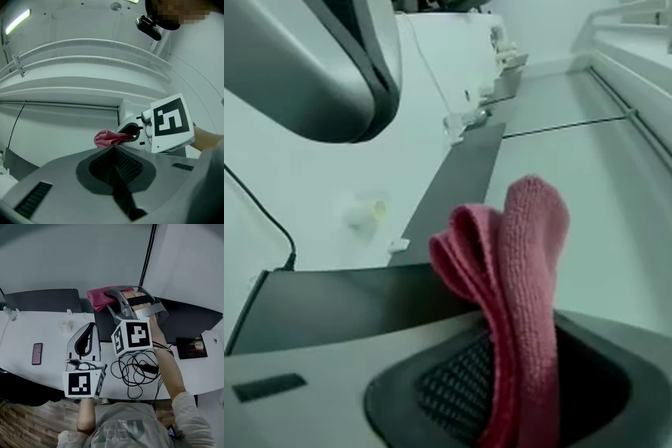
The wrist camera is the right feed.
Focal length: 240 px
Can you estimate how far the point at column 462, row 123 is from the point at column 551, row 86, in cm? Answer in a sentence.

A string stretched from the point at column 551, row 86 to the point at column 462, row 123 would measure 186.7 centimetres.

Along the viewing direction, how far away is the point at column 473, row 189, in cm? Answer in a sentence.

The estimated depth of the point at column 473, row 189 from the camera is 74.9 centimetres.

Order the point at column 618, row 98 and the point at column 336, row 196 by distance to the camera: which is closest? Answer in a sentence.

In the depth comparison of the point at column 618, row 98 and the point at column 336, row 196, the closer one is the point at column 336, row 196.

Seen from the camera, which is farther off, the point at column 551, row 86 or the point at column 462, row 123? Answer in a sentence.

Out of the point at column 551, row 86 and the point at column 462, row 123, the one further from the camera is the point at column 551, row 86.

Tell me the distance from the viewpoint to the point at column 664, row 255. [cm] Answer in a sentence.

The point at column 664, row 255 appears at a camera distance of 54.7 centimetres.

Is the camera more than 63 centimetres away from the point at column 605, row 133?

yes

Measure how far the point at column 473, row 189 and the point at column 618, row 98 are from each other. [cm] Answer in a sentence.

The distance from the point at column 473, row 189 to the point at column 618, row 98 is 160.3 centimetres.

